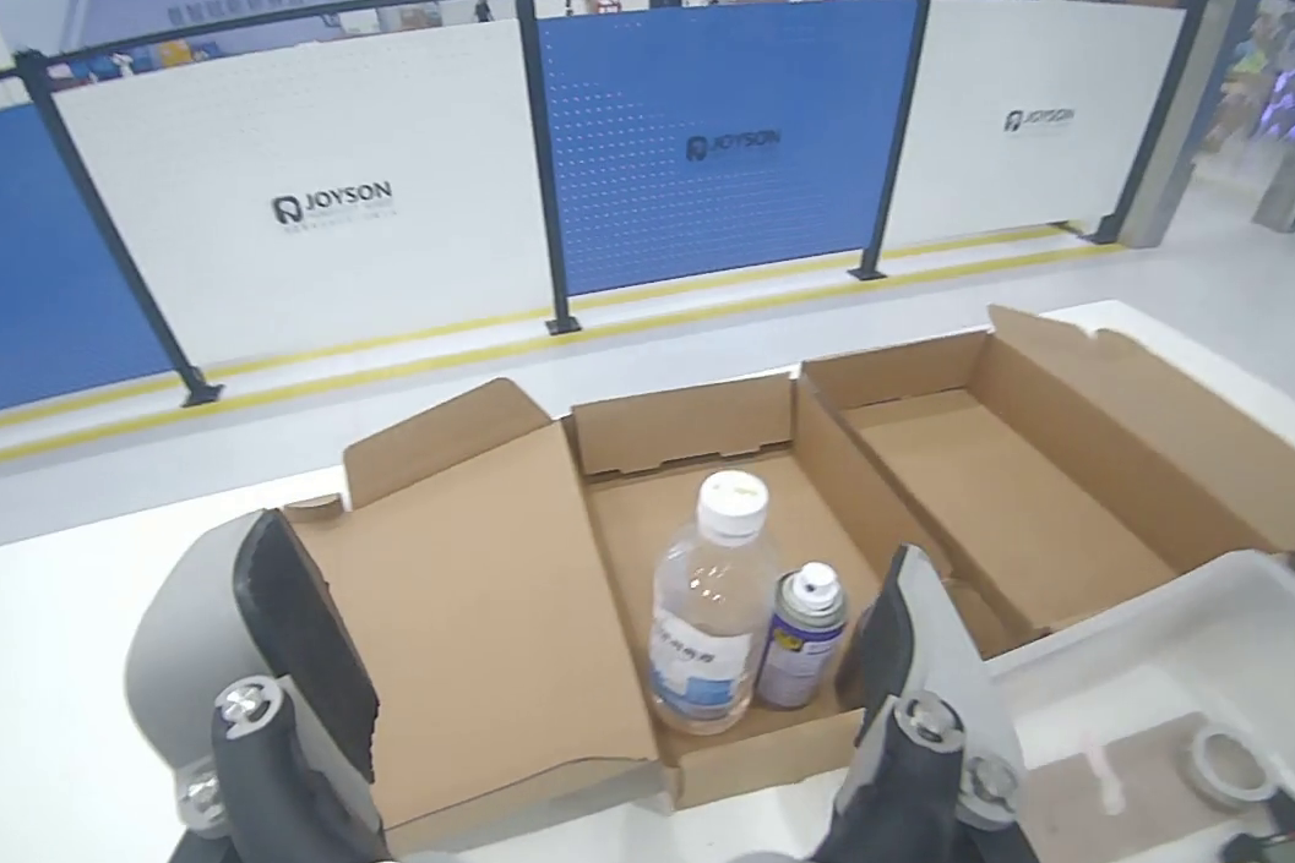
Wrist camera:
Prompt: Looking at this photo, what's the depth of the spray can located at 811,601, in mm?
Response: 314 millimeters

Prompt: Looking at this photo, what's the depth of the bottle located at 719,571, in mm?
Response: 282 millimeters

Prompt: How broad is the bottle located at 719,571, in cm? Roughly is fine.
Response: 6 centimeters

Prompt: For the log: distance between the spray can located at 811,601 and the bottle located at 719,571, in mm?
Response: 68 millimeters

